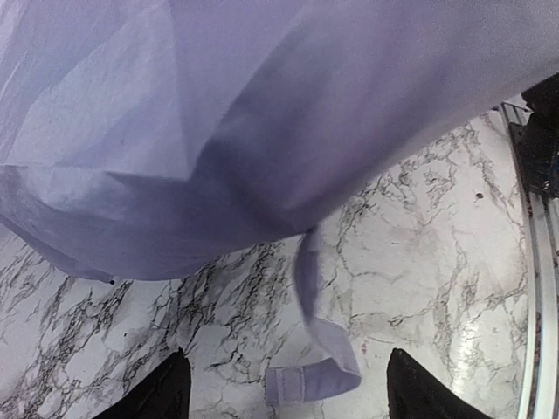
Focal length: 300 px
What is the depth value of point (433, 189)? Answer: 325 millimetres
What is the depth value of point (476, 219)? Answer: 285 millimetres
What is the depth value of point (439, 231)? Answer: 281 millimetres
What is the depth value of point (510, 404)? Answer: 151 millimetres
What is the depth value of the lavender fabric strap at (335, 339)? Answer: 221 millimetres
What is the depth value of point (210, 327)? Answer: 240 millimetres
